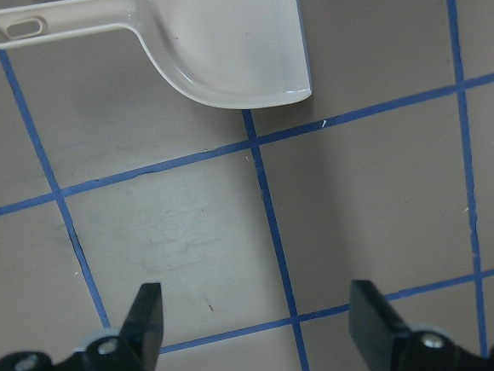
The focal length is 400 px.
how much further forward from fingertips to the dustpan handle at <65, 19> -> That'd be 22.0 cm.
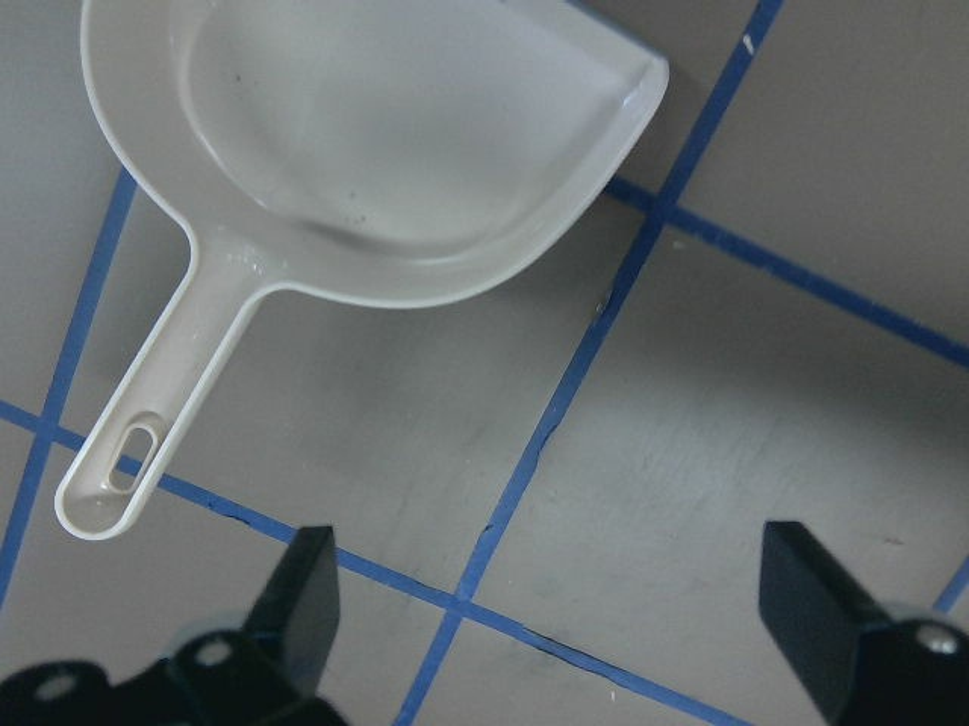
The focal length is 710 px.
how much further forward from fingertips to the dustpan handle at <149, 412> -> That'd be 12.1 cm.
